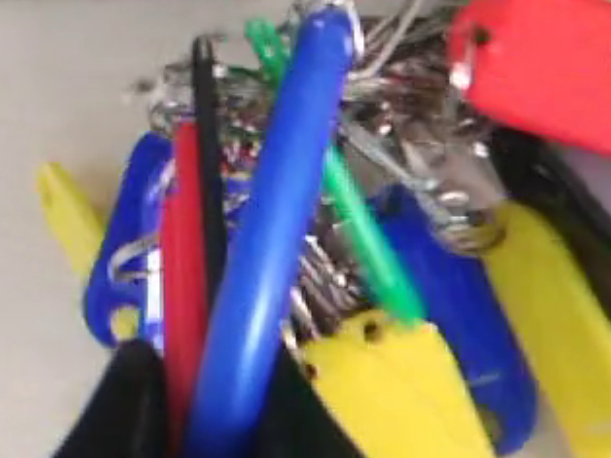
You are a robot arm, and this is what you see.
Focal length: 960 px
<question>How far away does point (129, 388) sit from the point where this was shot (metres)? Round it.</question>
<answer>about 0.10 metres</answer>
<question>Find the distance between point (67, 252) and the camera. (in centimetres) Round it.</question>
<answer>about 21 centimetres</answer>
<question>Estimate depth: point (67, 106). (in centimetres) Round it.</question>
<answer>about 22 centimetres</answer>
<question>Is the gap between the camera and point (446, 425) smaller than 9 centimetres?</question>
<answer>no</answer>
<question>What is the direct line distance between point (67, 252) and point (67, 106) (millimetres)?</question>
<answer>about 39 millimetres</answer>
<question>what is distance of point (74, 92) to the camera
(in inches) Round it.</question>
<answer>about 9 inches</answer>
